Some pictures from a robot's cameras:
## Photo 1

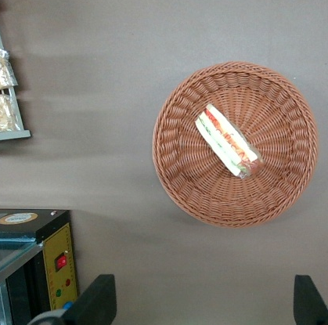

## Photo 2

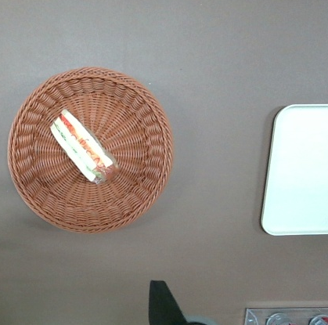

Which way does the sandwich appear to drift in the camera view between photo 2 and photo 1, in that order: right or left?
right
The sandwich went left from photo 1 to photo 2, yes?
yes
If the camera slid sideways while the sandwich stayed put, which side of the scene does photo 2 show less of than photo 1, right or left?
left
